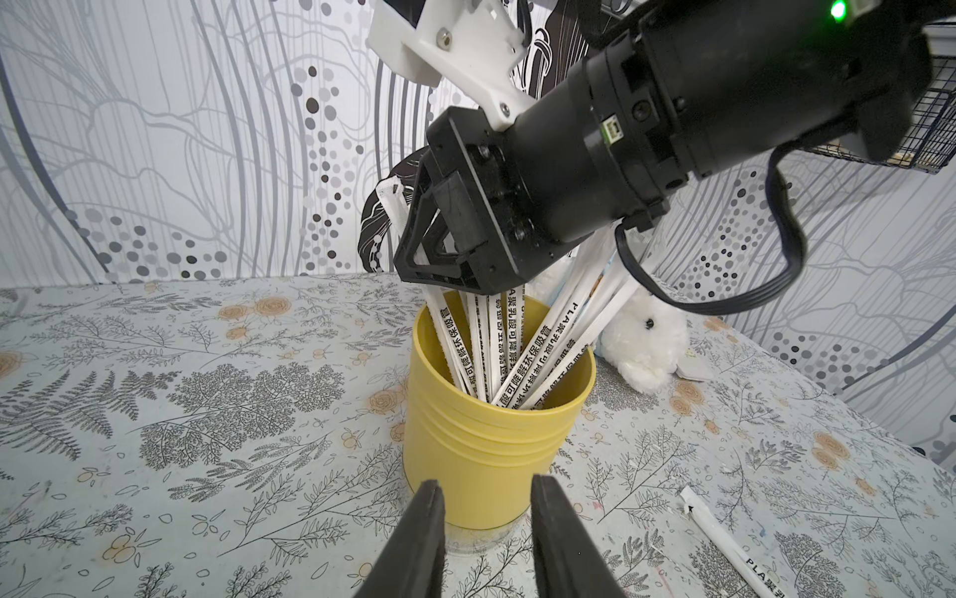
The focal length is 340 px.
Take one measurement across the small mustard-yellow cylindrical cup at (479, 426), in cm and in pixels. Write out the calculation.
Physical size: about 9.1 cm
Opposite edges: (407, 408), (559, 446)
Size in the image = sqrt((559 - 407)^2 + (446 - 408)^2) = 157 px
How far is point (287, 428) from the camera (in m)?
0.300
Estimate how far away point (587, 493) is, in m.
0.313
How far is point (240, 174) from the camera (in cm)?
42.9
